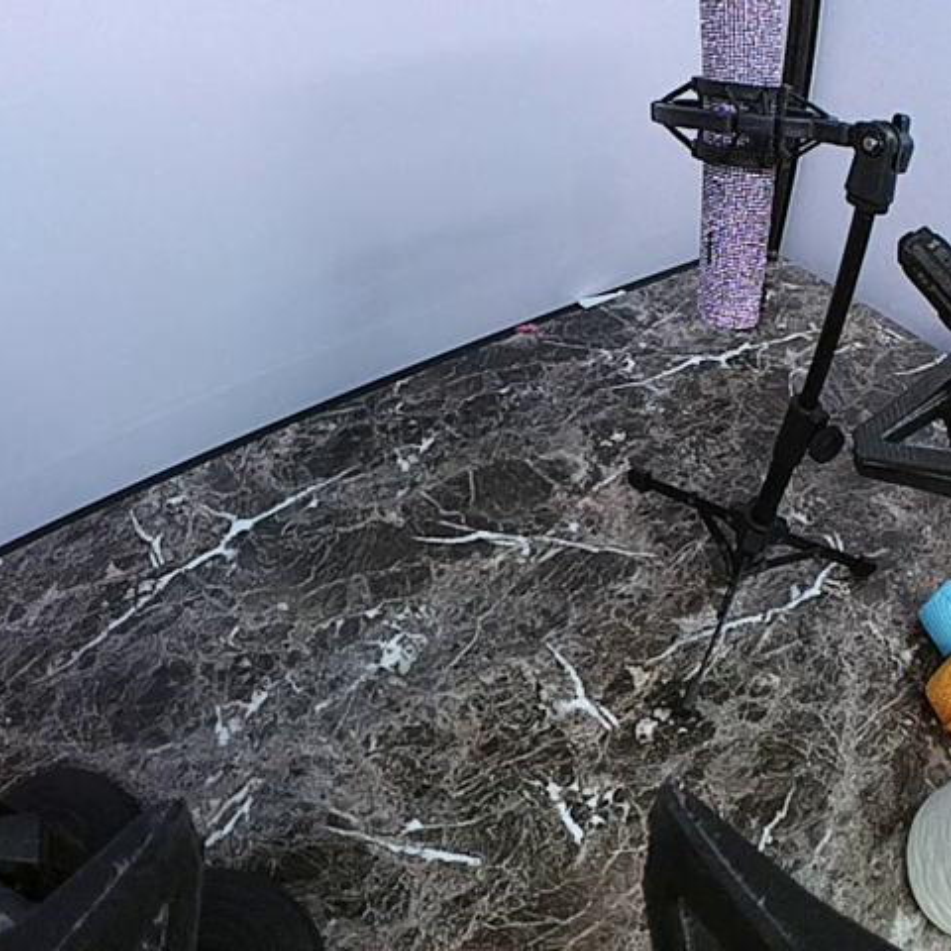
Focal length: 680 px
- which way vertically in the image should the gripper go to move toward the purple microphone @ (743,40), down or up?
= up
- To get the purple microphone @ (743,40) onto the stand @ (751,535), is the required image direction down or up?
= down
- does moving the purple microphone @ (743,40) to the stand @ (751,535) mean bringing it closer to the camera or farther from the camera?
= farther
